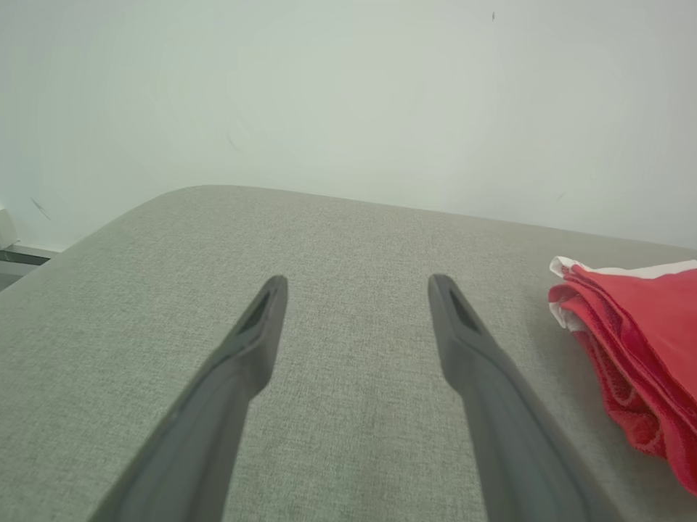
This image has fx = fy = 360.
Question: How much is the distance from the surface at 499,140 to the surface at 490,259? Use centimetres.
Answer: 32.3

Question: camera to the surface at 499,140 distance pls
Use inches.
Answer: 22.8

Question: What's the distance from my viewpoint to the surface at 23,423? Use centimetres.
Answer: 18.2

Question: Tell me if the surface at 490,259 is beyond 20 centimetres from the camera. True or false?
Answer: True.

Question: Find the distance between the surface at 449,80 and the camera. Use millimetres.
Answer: 551

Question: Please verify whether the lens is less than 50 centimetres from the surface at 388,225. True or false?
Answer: True.

